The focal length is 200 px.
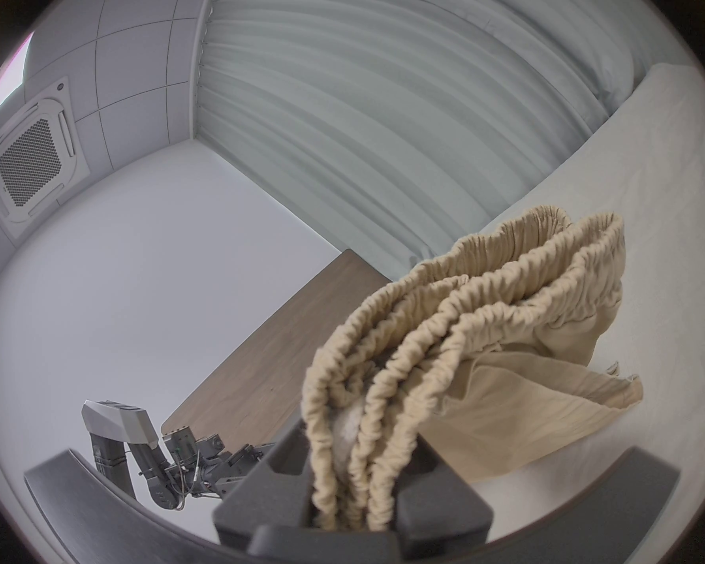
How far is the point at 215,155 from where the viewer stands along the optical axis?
1532 millimetres

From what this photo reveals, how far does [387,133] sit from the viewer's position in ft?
2.842

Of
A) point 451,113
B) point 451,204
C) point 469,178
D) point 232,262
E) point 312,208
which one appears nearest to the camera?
point 451,113

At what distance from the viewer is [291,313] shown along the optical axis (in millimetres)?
1066

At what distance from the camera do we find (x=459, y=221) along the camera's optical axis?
93.9 centimetres

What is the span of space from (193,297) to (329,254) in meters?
0.905

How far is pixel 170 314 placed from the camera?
0.845 meters

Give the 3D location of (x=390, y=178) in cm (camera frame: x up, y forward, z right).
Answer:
(55.1, 101.9, 20.1)

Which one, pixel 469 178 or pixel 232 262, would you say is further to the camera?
pixel 232 262

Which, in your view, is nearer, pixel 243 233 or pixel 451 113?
pixel 451 113

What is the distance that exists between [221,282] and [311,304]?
53.7 centimetres

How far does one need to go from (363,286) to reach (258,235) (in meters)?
0.781

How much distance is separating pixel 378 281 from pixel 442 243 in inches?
19.11

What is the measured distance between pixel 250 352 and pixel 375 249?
933mm

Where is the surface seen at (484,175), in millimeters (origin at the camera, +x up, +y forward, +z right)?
(469, 750, 575)

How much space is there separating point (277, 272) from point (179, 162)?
1.504m

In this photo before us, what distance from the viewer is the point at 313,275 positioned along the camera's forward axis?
1299 millimetres

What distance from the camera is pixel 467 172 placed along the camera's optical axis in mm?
789

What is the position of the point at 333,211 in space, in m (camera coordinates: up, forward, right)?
(0.459, 1.300, -0.120)

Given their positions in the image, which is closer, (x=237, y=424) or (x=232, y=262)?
(x=237, y=424)

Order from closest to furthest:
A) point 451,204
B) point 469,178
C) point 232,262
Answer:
1. point 469,178
2. point 451,204
3. point 232,262

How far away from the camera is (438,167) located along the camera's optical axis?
2.820ft

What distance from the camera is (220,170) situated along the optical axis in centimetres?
146.4
